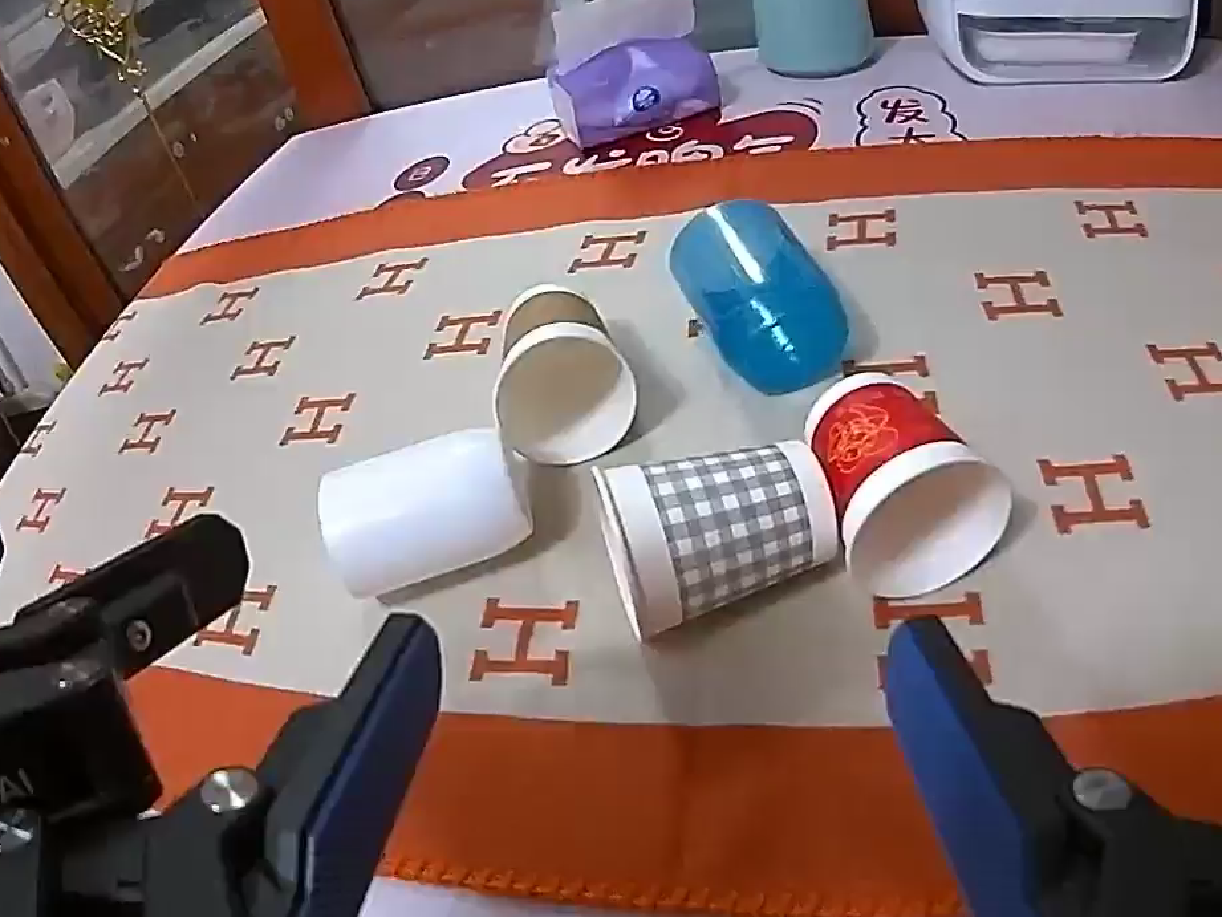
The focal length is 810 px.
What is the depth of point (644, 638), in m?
0.31
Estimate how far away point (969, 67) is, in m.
0.64
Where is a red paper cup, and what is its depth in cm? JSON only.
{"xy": [906, 482], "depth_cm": 28.1}
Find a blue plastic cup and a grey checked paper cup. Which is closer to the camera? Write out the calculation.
Blue plastic cup: at (759, 295), depth ≈ 40.5 cm
Grey checked paper cup: at (717, 536), depth ≈ 29.7 cm
Comparison: 29.7 < 40.5
Closer: grey checked paper cup
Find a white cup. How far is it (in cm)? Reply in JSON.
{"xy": [422, 511], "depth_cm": 34.7}
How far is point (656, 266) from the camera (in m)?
0.53
